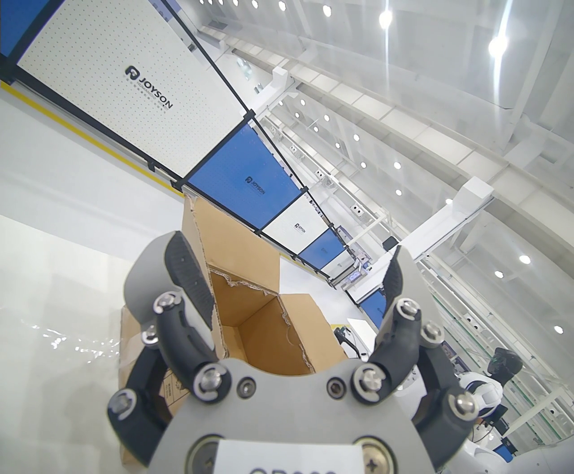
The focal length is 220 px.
**Estimate the true distance between the point at x=149, y=128 and the point at x=171, y=116. (in m)**
0.23 m.

**What distance separates the point at x=434, y=50 from the camera? (in m)**
4.67 m.

**Which has the larger depth value, the point at x=171, y=116 or the point at x=441, y=30?**
The point at x=441, y=30.

**Depth of the point at x=411, y=116 from the viewer? (in m)**
6.38 m.

**Estimate the distance from the camera to the point at x=149, y=128. (in m)**
1.86 m.

